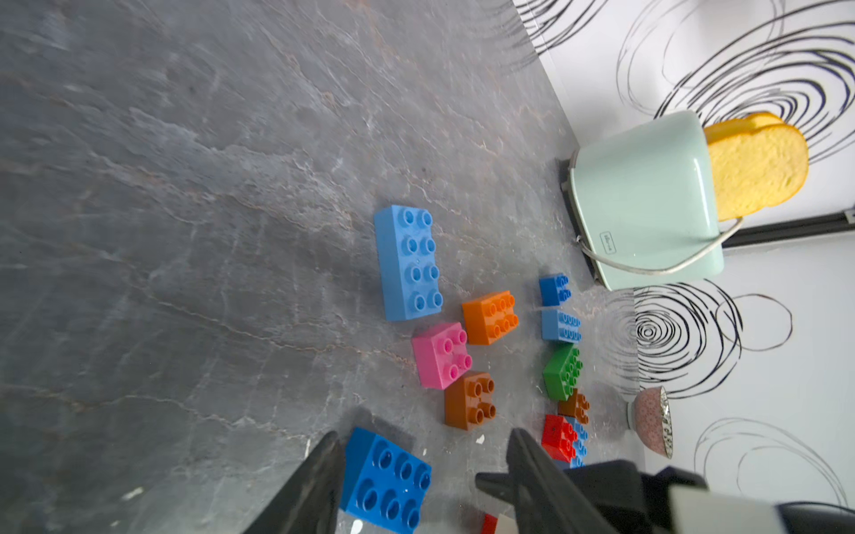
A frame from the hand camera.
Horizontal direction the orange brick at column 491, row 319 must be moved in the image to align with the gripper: left.
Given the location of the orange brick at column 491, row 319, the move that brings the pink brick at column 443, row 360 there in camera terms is 41 millimeters right, 17 millimeters up and 47 millimeters forward.
